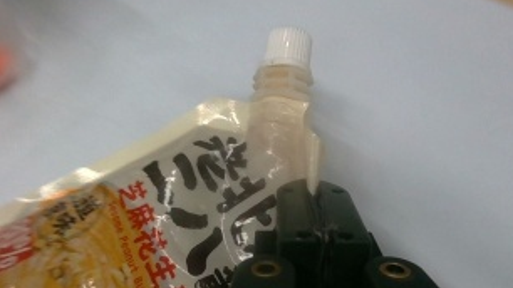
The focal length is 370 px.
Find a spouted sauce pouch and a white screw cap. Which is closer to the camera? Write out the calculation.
Spouted sauce pouch: at (111, 272), depth ≈ 11.0 cm
White screw cap: at (289, 46), depth ≈ 14.7 cm
Compare the depths: 11.0 < 14.7
Closer: spouted sauce pouch
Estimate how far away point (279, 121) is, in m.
0.124
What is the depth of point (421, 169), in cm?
14.9
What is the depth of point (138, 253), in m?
0.113
